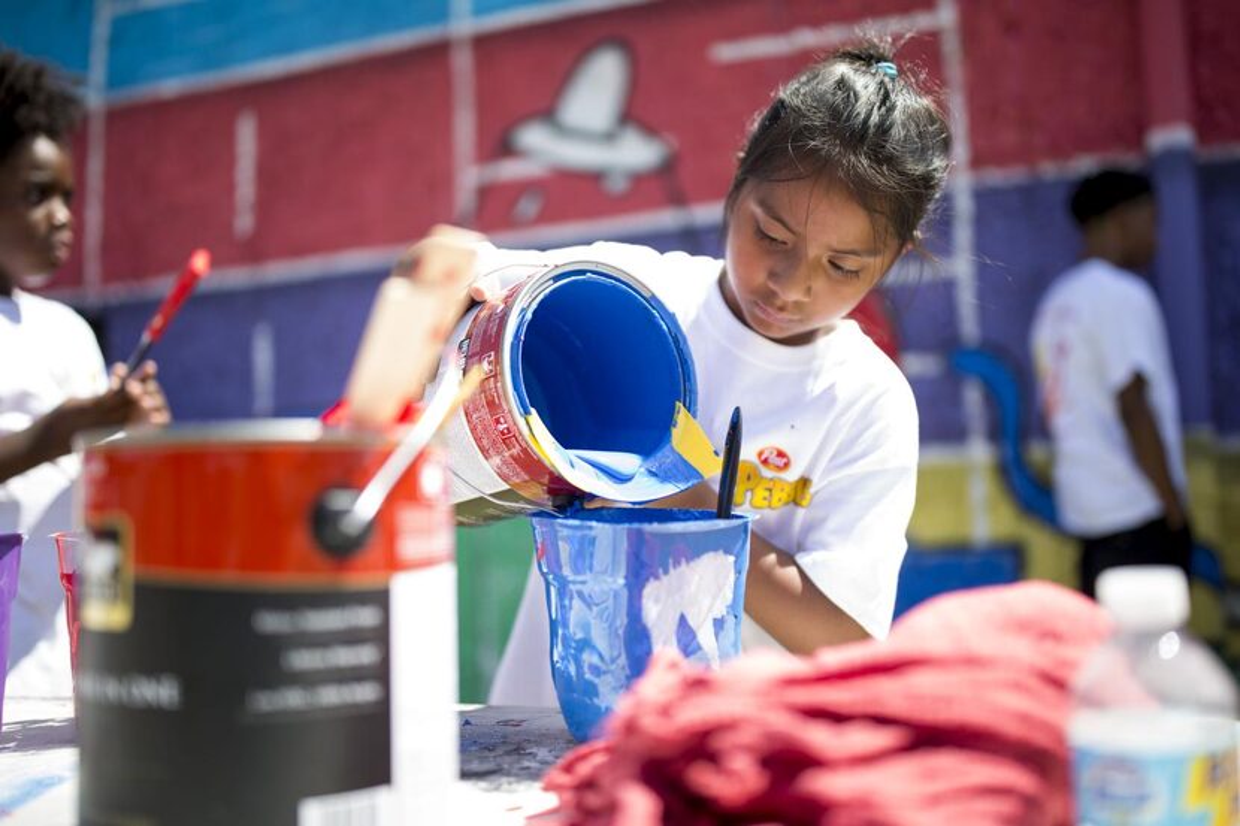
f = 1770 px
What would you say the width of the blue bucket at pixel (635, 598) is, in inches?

Looks like 5.8 in.

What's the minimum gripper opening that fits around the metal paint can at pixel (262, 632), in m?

Around 0.181 m across.

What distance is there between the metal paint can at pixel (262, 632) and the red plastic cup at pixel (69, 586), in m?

Roughly 0.461 m.

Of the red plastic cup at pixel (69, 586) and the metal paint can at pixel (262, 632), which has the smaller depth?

The metal paint can is closer.

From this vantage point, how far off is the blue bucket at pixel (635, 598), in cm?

I'd estimate 105.4 cm.

